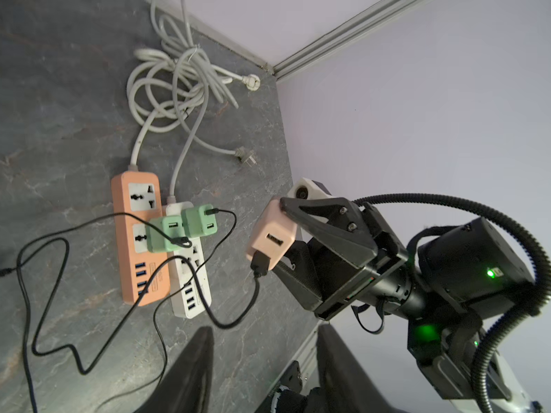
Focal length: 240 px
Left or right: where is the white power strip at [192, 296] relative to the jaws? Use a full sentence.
The side of the gripper that the white power strip at [192, 296] is on is the left.
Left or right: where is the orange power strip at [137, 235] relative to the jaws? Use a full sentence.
The side of the gripper that the orange power strip at [137, 235] is on is the left.
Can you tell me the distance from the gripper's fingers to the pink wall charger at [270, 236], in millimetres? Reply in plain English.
Straight-line range from the fingertips to the pink wall charger at [270, 236]: 79 mm.
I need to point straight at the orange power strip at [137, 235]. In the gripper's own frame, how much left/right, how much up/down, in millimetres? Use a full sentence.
In the end effector's frame, pointing the fingers straight at the orange power strip at [137, 235] calls for a shift of 157 mm left and 78 mm down.
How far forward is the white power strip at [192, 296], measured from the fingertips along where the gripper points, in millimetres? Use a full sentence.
Moving straight along its axis, the tool tip reaches the level of the white power strip at [192, 296] after 192 mm.
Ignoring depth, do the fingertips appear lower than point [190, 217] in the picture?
Yes.
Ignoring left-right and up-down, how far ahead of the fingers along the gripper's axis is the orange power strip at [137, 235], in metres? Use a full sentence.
The approach-axis offset between the TCP and the orange power strip at [137, 235] is 0.188 m.
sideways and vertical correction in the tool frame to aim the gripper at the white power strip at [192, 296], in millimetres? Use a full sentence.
The alignment correction needed for the white power strip at [192, 296] in gripper coordinates is 102 mm left and 182 mm down.
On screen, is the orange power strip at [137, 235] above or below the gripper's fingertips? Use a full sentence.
In the frame, the orange power strip at [137, 235] is above the gripper's fingertips.
